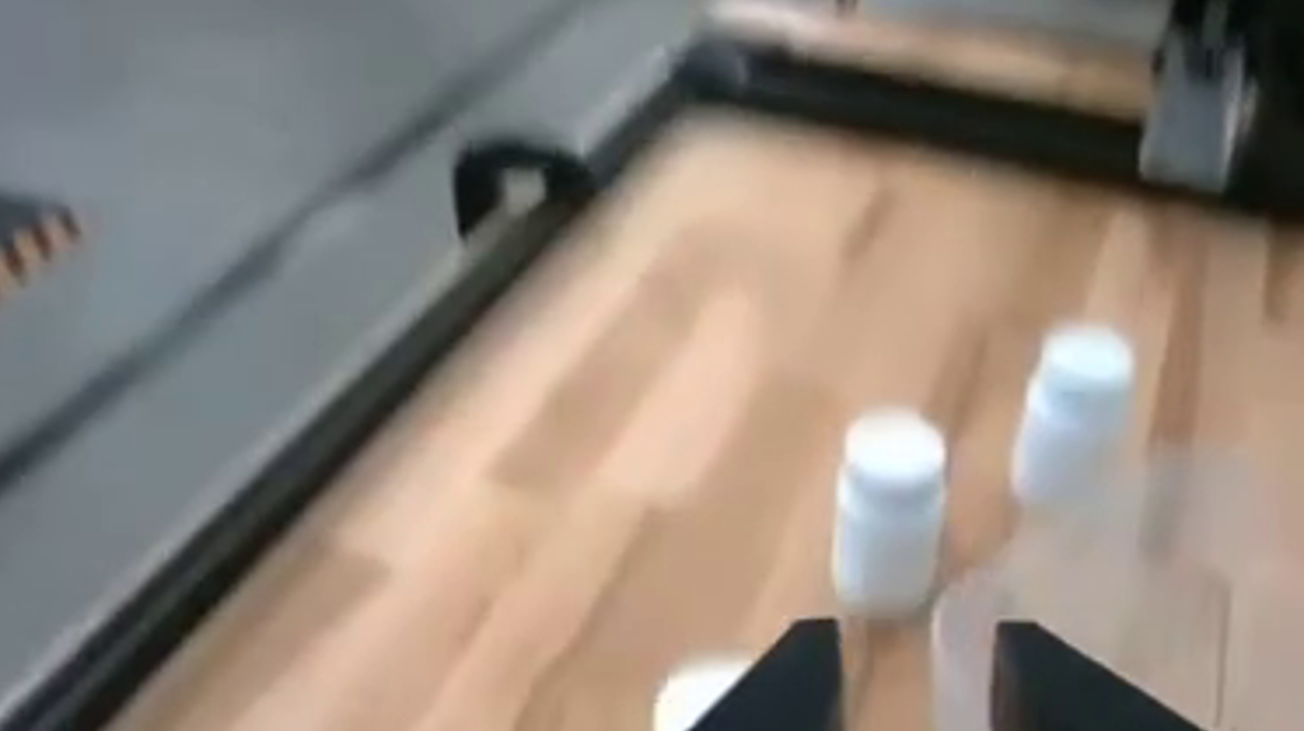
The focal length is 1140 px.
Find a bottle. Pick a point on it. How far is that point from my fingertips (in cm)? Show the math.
Where the fingertips would meet: pixel (921, 674), depth ≈ 11.0 cm
Bottle: pixel (896, 449), depth ≈ 41.0 cm
Forward = object depth − fingertip depth = 41.0 − 11.0 = 30.0 cm
Right of the fingertips ≈ 1.9 cm
Down from the fingertips ≈ -2.9 cm
Distance = √(forward² + right² + down²) = √(30.0² + 1.9² + (-2.9)²) = 30.2 cm
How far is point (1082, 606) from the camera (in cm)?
44.6
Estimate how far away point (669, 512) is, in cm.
48.8
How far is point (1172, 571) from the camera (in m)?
0.462
